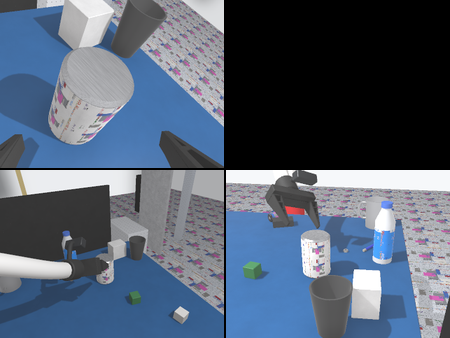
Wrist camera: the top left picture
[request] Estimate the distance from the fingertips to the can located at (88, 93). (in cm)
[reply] The fingertips are 3.9 centimetres from the can located at (88, 93).
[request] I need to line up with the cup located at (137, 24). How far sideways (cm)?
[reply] Approximately 8.4 centimetres to the right.
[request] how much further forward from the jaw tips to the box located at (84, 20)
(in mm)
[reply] That'd be 204 millimetres.
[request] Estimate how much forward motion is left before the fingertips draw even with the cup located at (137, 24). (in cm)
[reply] About 22.5 centimetres.
